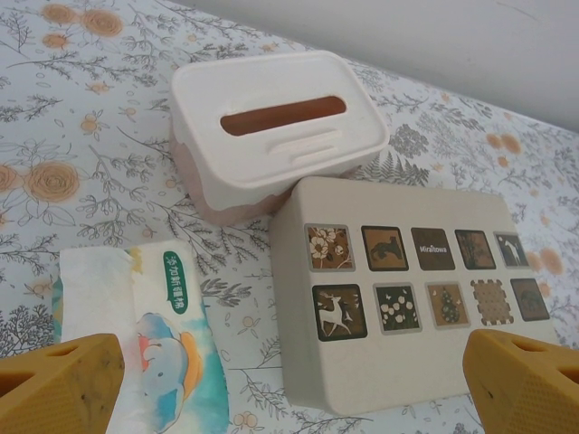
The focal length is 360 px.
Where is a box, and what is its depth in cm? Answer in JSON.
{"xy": [264, 122], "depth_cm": 30.4}
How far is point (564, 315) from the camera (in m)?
0.463
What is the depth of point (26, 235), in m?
0.281
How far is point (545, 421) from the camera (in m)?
0.066
